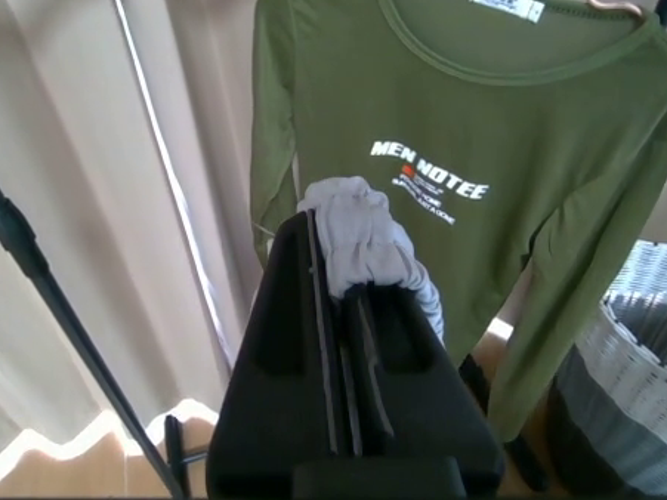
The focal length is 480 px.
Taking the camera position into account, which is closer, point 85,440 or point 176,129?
point 176,129

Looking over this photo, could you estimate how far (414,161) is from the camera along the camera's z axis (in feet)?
1.997

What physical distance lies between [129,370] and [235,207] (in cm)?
50.0

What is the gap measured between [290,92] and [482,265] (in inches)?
13.13

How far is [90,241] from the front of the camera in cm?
78.2

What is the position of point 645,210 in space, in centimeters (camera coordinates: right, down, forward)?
(31.4, -4.0, 52.5)

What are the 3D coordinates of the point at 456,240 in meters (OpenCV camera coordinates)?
(0.155, -0.012, 0.646)

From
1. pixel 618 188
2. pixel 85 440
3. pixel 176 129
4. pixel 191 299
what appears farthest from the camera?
pixel 85 440

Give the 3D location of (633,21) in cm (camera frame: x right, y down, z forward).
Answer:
(24.6, -18.9, 42.7)

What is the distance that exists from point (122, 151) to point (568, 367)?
0.929 metres

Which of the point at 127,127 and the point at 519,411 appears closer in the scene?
the point at 127,127

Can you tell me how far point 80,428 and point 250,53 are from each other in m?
0.990

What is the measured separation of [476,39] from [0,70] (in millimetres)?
544

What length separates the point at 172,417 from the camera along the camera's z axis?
121.2 cm

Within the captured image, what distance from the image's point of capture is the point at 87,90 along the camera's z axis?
1.955ft

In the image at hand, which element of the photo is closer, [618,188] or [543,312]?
[618,188]

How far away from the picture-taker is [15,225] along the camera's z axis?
47.3cm

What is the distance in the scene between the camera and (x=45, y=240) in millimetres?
709

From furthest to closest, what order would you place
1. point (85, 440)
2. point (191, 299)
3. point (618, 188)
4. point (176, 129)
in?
1. point (85, 440)
2. point (191, 299)
3. point (176, 129)
4. point (618, 188)

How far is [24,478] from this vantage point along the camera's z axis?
1.119 m

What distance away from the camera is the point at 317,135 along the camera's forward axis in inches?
25.22

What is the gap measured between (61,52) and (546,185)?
1.898 feet

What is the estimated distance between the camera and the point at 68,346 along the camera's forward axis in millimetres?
960
